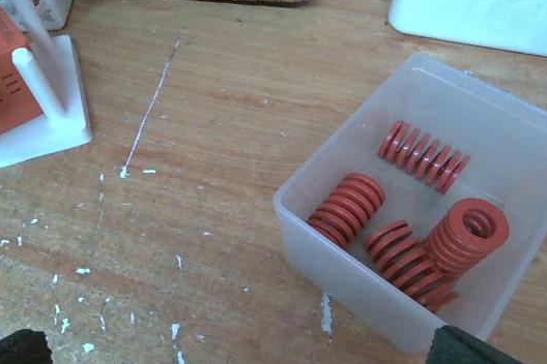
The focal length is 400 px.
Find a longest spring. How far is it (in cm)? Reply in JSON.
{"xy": [402, 262], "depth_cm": 21.9}
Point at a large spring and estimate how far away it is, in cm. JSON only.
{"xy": [432, 164], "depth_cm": 26.0}
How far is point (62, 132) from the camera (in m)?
0.298
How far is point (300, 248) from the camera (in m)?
0.215
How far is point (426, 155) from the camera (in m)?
0.260
